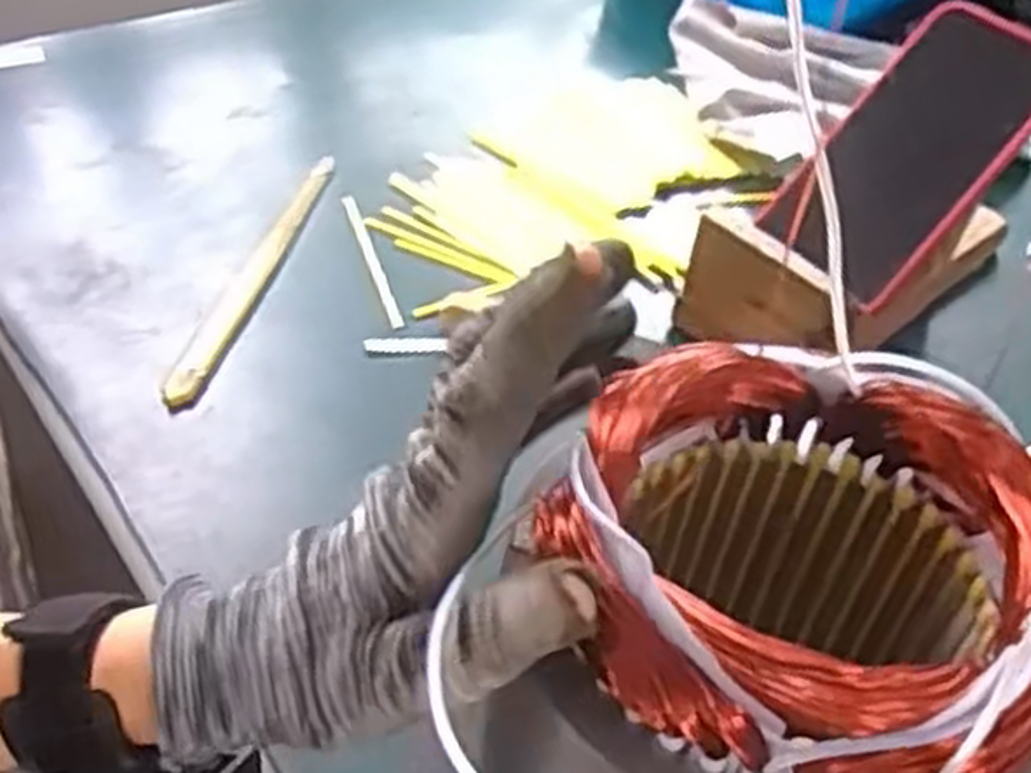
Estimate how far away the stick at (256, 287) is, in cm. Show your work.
Endpoints: (334, 166), (167, 413)
Physical span ≈ 15.1 cm
Apparent span = sqrt((334 - 167)^2 + (413 - 166)^2) = 298 px
Focal length ≈ 1260 px
Depth = focal length * physical span / apparent span = 1260 * 15.1 / 298 = 63.8 cm
